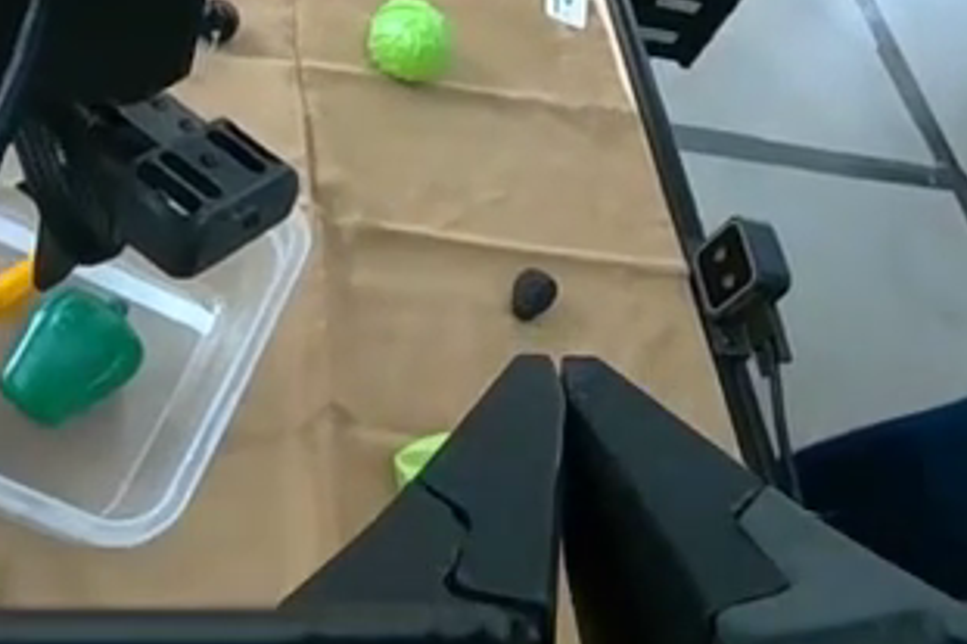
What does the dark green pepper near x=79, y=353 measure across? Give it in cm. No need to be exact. 4cm.
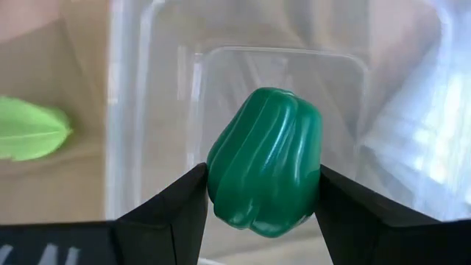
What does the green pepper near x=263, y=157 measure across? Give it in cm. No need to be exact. 4cm.
